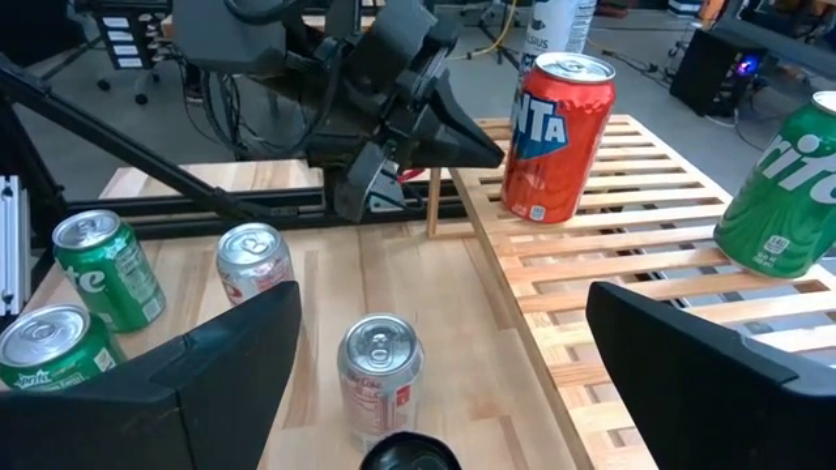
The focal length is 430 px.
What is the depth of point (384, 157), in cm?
27.8
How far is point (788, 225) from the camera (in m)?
0.282
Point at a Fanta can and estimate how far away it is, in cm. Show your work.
Position in the image: (555, 137)
Edges: (521, 217), (581, 54)
Size in the image = sqrt((581 - 521)^2 + (217 - 54)^2) = 174 px
Actual size ≈ 12.8 cm
Distance = focal length * actual size / size in the image = 430 * 12.8 / 174 = 31.6 cm
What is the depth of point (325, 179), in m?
0.586
